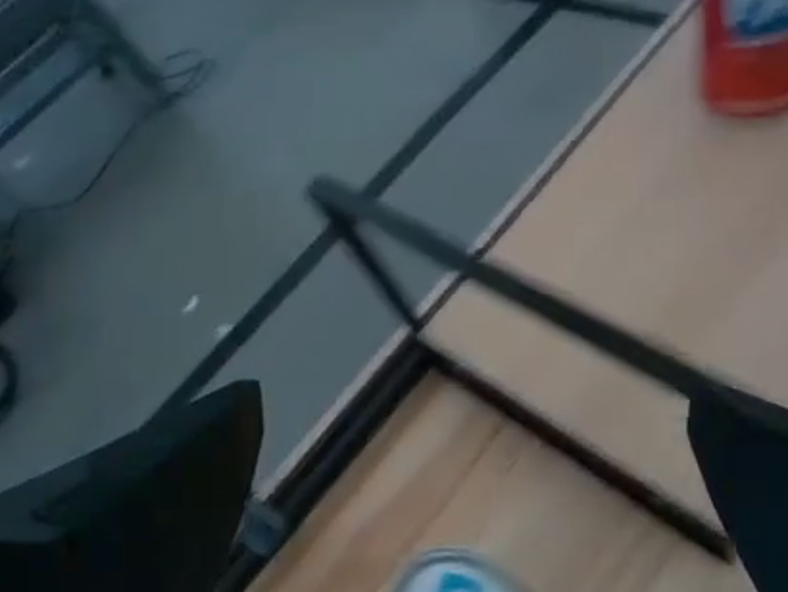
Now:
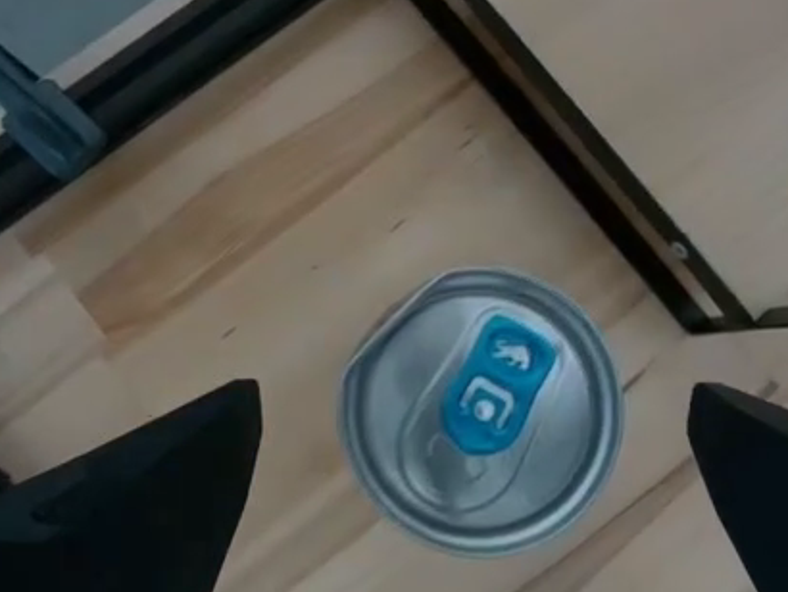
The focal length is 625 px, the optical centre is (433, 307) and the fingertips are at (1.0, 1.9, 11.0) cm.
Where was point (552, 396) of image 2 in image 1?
out of view
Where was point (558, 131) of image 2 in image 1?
[573, 439]
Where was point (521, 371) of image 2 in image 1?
out of view
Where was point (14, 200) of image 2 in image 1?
[241, 577]
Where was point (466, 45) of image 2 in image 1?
[497, 398]
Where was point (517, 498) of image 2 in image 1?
out of view
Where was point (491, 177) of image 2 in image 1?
[534, 483]
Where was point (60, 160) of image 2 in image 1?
[263, 544]
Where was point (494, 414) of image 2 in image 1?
out of view
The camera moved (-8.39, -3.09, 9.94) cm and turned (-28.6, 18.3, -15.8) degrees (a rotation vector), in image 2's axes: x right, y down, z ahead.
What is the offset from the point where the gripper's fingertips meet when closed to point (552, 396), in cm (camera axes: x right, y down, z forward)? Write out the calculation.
Match in image 1: out of view, so can't triangulate
Depth ≈ 11.4 cm
Right of the camera = (x - centre x) * depth / focal length = (552 - 433) * 11.4 / 625 = 2.2 cm
Down from the camera = (y - centre y) * depth / focal length = (396 - 307) * 11.4 / 625 = 1.6 cm
From the fingertips = (right, down, depth) - fingertips = (2.2, 1.6, 11.4) - (1.0, 1.9, 11.0) = (1.2, -0.3, 0.4) cm
Between the fingers? maybe
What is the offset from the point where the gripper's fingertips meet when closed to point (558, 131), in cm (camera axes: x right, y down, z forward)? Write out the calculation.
Match in image 1: (573, 439)
Lens distortion: small
Without the rotation = (573, 439) rotated by (28.6, -18.3, 15.8) degrees = (373, 127)
Disparity in x = 373 - 558 = -185 px
Pixels from centre = 373 - 433 = -60 px
Depth = (focal length * move right - pixels from centre * move ahead) / disparity = (625 * (-8.39) - (-60) * 9.94) / (-185) = (-5243.75 - (-596.4)) / (-185) = -4647.35 / (-185) = 25.1 cm
Right of the camera = (x - centre x) * depth / focal length = (558 - 433) * 25.1 / 625 = 5.0 cm
Down from the camera = (y - centre y) * depth / focal length = (131 - 307) * 25.1 / 625 = -7.1 cm
From the fingertips = (right, down, depth) - fingertips = (5.0, -7.1, 25.1) - (1.0, 1.9, 11.0) = (4.0, -9.0, 14.1) cm
Between the fingers? no
